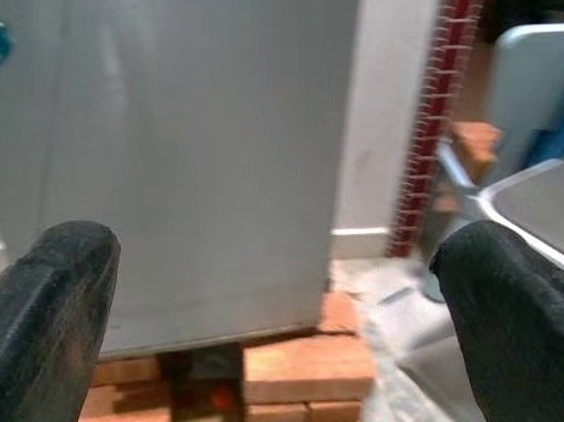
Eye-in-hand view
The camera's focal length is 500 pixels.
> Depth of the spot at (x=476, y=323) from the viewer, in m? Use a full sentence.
Seen from the camera, the spot at (x=476, y=323) lies at a depth of 0.092 meters.
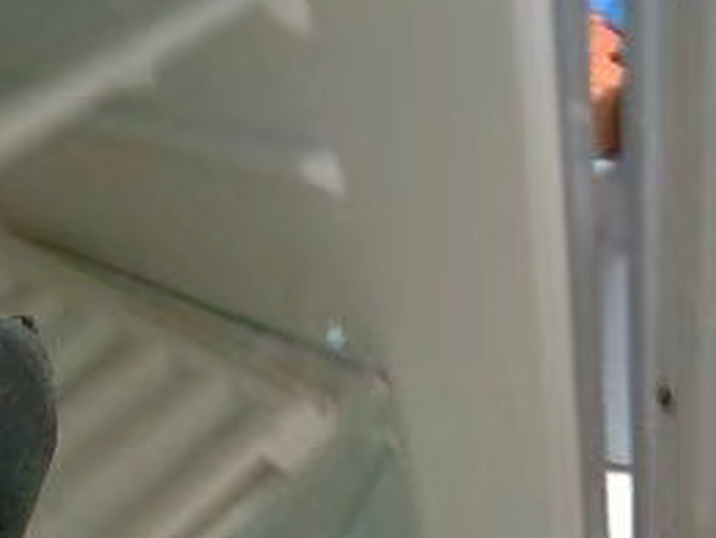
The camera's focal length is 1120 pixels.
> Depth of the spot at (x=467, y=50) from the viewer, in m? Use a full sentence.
Seen from the camera, the spot at (x=467, y=50) lies at a depth of 0.346 meters.
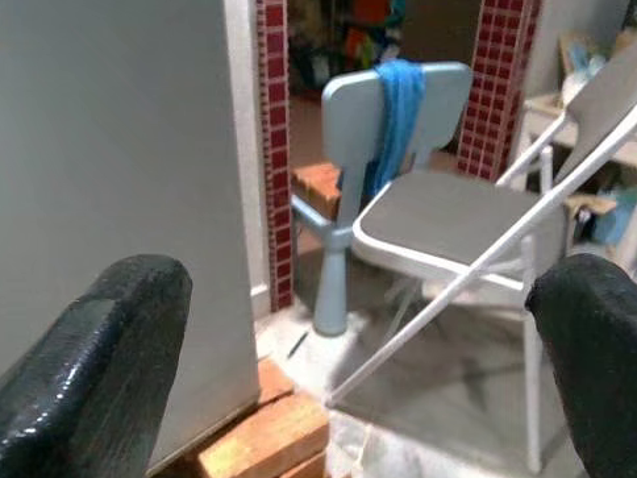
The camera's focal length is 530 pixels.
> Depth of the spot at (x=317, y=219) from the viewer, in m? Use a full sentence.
Seen from the camera, the spot at (x=317, y=219) lies at a depth of 1.251 meters.
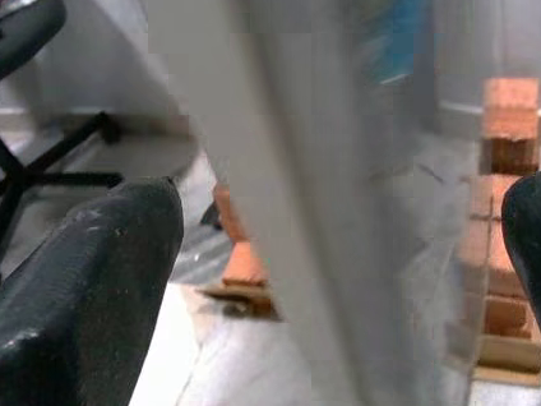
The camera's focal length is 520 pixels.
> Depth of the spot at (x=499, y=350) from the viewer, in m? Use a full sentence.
Seen from the camera, the spot at (x=499, y=350) lies at a depth of 0.764 meters.
